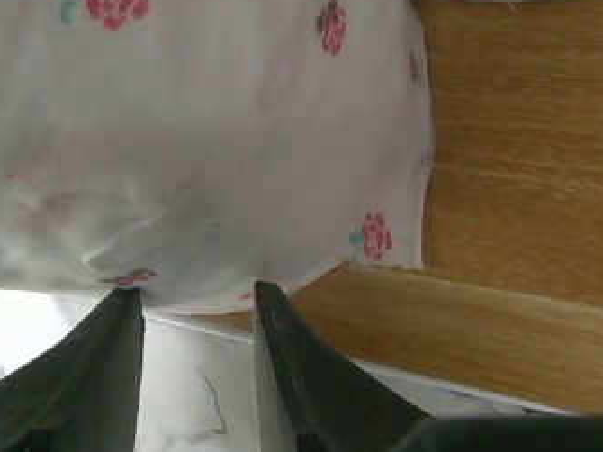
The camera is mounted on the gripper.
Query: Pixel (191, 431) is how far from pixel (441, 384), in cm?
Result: Looks like 6.9cm.
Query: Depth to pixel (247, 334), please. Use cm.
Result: 18.2cm, roughly.
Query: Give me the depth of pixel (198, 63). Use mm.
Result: I'd estimate 93mm.
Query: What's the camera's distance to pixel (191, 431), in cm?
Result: It's roughly 18.7cm from the lens.
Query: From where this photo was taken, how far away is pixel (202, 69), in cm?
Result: Around 9.3cm.
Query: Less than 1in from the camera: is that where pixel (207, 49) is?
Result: no
